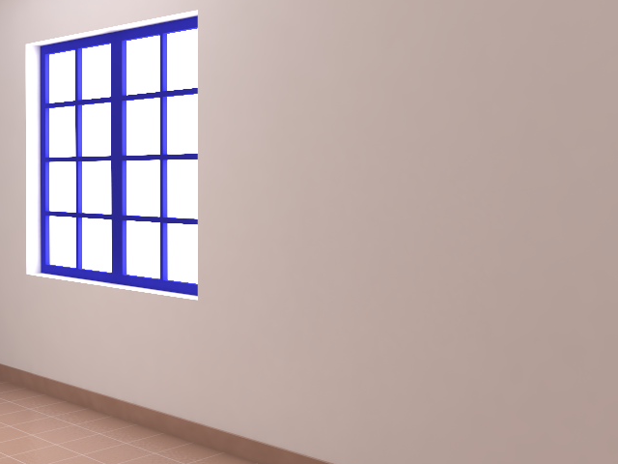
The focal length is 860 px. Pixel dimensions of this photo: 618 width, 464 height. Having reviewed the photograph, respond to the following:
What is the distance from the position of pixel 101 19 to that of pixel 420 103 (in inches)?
91.2

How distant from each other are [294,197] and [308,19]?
2.56ft

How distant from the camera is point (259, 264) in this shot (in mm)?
3991

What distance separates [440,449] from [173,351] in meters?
1.70

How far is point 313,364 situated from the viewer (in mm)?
3767

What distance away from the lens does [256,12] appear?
393cm

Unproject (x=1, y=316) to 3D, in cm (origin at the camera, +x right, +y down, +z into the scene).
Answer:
(-199, 54, 579)

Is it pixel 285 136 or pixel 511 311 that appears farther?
pixel 285 136

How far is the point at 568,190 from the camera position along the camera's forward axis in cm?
286

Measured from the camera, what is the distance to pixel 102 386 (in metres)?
4.96

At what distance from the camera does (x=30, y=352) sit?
218 inches

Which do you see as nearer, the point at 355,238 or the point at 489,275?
the point at 489,275

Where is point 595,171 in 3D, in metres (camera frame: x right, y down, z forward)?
(0.95, -0.20, 2.78)

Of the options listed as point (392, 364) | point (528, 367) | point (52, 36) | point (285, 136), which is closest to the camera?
point (528, 367)

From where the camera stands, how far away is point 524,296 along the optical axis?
300 cm

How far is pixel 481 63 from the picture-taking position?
308cm

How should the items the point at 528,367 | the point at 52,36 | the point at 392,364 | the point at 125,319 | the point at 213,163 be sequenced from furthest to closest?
the point at 52,36 > the point at 125,319 > the point at 213,163 > the point at 392,364 > the point at 528,367

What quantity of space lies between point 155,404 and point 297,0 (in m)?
2.23

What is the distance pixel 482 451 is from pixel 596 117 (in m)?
1.29

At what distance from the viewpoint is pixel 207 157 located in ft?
13.9

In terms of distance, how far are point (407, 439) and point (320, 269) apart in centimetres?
80

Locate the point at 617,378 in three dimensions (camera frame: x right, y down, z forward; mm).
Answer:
(1013, 482, 2763)

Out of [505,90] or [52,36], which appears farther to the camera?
[52,36]
